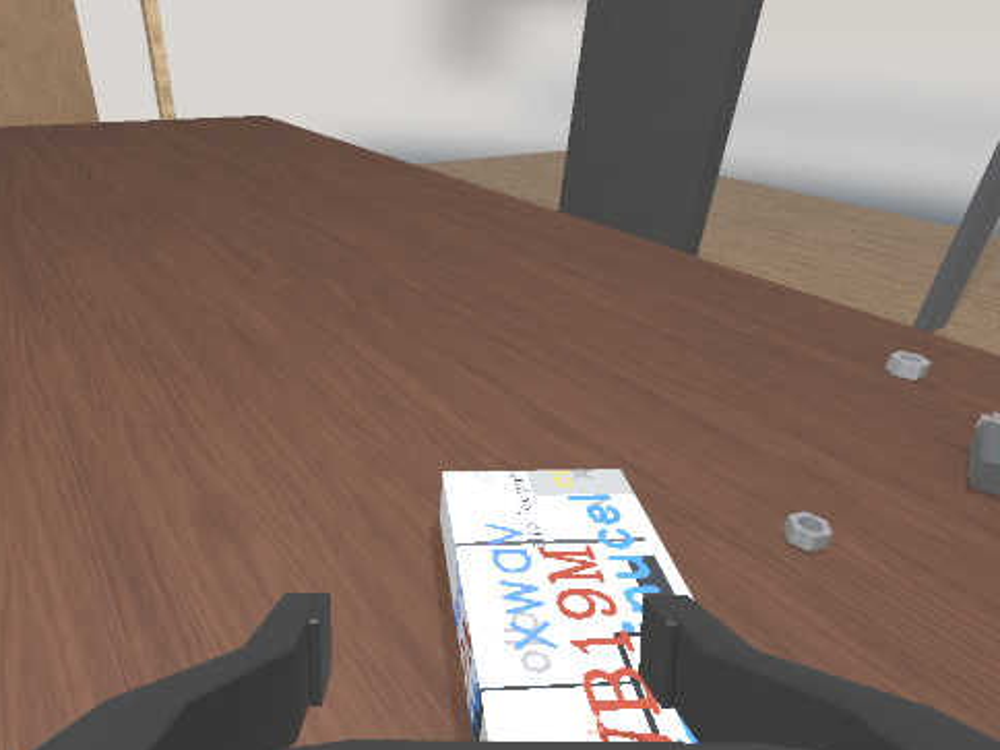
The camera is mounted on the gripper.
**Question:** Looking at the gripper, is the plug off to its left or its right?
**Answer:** right

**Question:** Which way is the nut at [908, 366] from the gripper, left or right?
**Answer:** right

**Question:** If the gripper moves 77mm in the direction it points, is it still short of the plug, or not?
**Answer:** yep

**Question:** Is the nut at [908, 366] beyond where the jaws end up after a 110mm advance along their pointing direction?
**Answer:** yep

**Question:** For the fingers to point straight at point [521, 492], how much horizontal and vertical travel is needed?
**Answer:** 19mm to the right, 12mm up

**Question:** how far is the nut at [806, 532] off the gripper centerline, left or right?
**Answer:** 121mm to the right

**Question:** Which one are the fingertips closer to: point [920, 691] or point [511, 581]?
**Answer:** point [511, 581]

